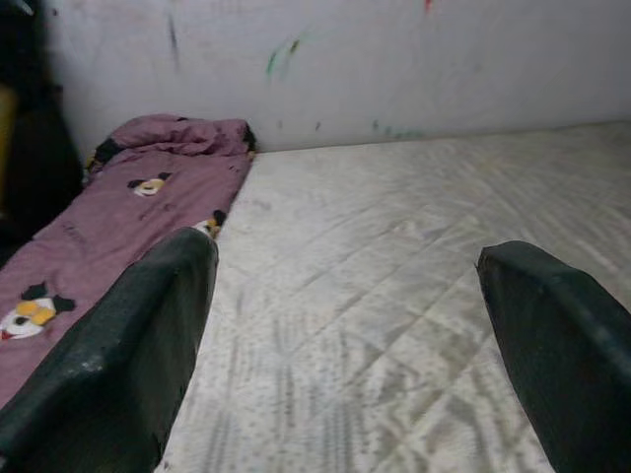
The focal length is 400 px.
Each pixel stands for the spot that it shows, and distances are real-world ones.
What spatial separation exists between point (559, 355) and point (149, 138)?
1248 mm

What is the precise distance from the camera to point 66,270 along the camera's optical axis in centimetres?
75.0

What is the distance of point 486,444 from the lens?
0.430 m

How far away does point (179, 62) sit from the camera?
44.78 inches

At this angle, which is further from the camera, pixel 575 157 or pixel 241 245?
pixel 575 157

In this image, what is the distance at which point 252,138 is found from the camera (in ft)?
3.946

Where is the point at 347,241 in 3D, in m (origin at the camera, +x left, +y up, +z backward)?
(-0.061, -0.018, -0.788)

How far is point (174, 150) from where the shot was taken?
3.820 feet

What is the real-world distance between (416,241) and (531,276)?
706 mm

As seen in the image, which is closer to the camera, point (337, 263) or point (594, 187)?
point (337, 263)

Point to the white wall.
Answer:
[344, 59]

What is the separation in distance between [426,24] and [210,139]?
2.245 ft

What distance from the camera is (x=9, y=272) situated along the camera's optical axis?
770 mm

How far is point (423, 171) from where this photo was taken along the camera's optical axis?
3.415 ft

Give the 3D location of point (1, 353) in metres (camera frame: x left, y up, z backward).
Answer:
(0.469, -0.179, -0.595)

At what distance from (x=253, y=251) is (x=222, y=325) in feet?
0.658

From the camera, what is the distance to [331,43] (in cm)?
112.4

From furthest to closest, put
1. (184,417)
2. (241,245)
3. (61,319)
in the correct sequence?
1. (241,245)
2. (61,319)
3. (184,417)
